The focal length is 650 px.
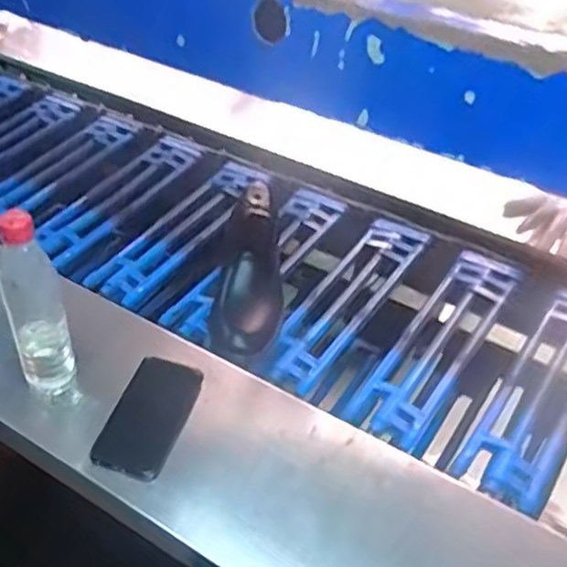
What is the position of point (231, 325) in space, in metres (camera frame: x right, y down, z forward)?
(-0.071, 0.058, 0.891)

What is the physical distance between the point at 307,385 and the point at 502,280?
39.6 cm

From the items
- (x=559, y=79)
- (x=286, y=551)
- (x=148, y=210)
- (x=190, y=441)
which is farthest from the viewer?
(x=148, y=210)

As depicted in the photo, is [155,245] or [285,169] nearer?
[155,245]

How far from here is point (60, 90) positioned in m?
1.51

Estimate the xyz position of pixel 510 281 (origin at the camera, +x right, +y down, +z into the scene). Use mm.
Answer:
(339, 7, 1084)

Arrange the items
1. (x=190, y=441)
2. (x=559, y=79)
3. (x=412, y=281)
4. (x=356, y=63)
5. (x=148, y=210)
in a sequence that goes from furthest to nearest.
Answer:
1. (x=148, y=210)
2. (x=412, y=281)
3. (x=190, y=441)
4. (x=356, y=63)
5. (x=559, y=79)

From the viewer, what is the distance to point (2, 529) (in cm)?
138.0

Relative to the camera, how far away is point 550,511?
1.12m

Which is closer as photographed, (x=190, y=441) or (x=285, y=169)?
(x=190, y=441)

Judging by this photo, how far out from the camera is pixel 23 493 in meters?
1.37

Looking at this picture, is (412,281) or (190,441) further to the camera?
(412,281)

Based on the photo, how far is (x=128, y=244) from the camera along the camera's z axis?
109.6cm

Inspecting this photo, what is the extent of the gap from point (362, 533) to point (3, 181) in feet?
3.02

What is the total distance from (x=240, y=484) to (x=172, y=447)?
0.303 feet

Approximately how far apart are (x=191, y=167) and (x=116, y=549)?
0.82m

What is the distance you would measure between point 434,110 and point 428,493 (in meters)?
0.40

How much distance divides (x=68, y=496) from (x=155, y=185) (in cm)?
69.4

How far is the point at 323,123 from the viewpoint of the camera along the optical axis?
1643 mm

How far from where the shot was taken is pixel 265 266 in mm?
952

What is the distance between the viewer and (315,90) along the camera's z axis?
1.816 ft

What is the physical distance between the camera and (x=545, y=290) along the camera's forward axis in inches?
42.17

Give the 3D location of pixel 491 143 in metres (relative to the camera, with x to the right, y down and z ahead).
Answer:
(0.135, -0.088, 0.498)
